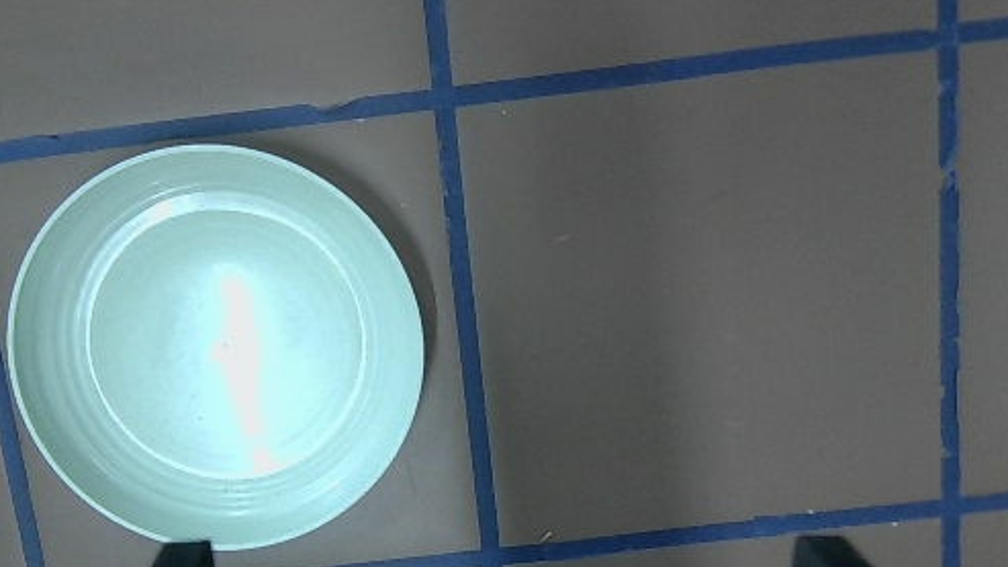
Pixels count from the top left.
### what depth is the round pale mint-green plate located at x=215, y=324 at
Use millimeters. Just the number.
471

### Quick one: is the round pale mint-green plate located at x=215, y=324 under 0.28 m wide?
Yep.

